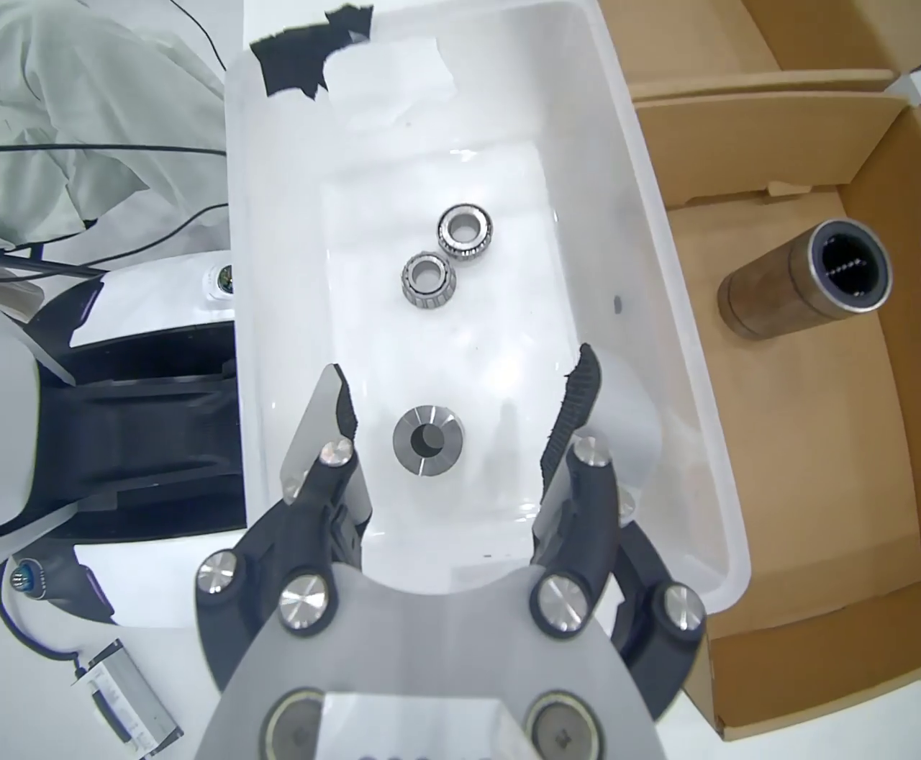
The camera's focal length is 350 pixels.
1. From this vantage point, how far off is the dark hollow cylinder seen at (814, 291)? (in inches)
6.1 in
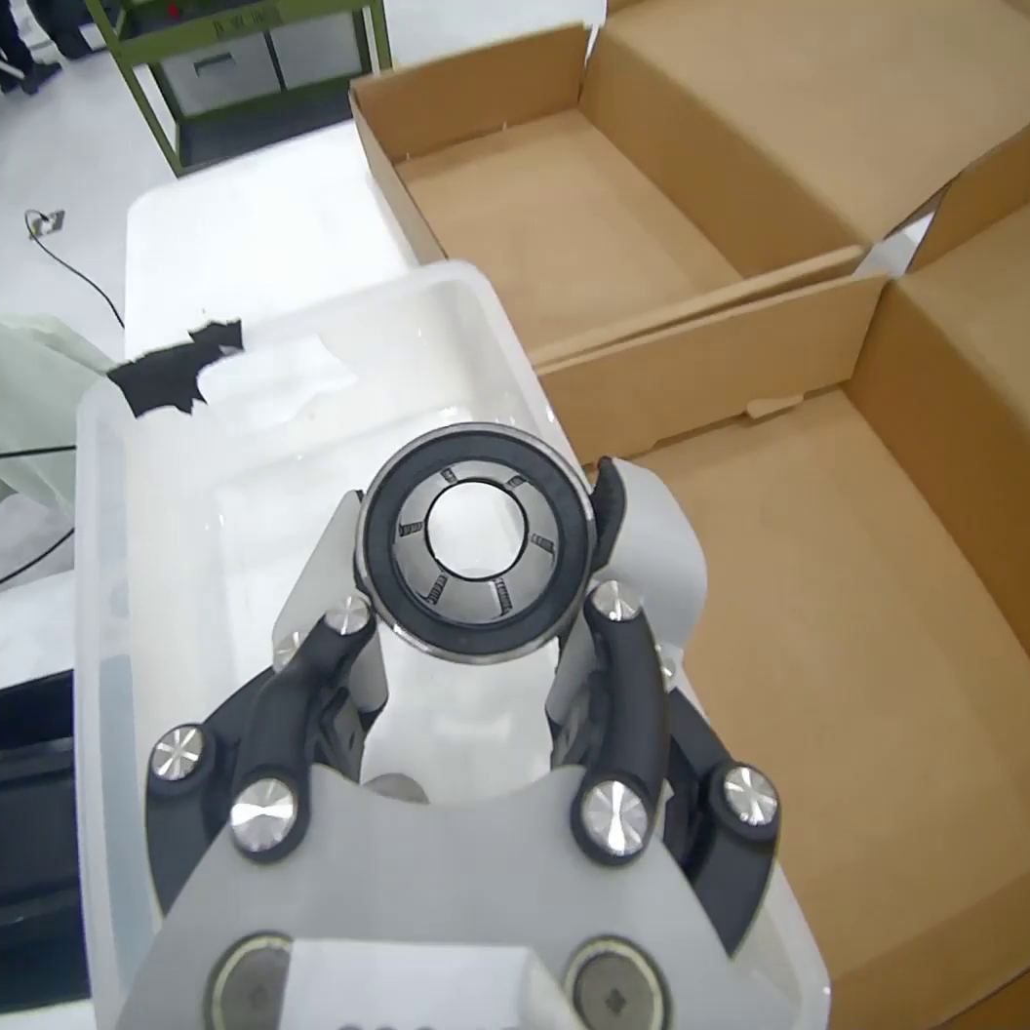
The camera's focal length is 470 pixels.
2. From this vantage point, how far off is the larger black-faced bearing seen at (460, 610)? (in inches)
4.0 in
